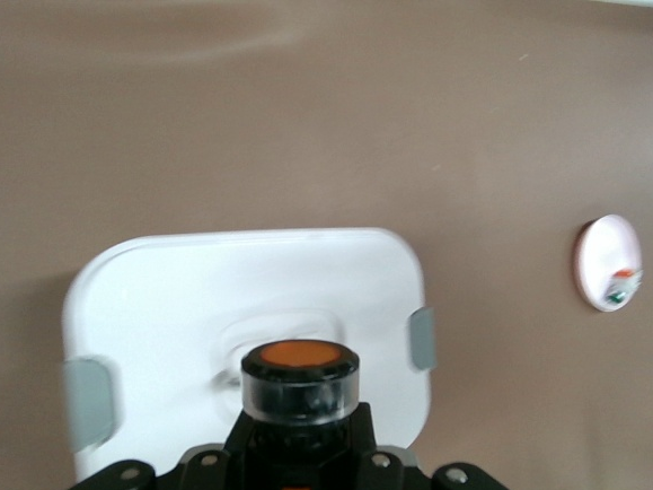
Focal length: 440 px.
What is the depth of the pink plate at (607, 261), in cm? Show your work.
True span: about 18.4 cm
Opposite edges: (607, 216), (607, 311)
Span in the image = 311 - 216 = 95 px
Depth = focal length * true span / span in the image = 440 * 18.4 / 95 = 85.2 cm
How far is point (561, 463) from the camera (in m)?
0.793
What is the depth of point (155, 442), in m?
0.336
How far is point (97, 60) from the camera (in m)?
0.455
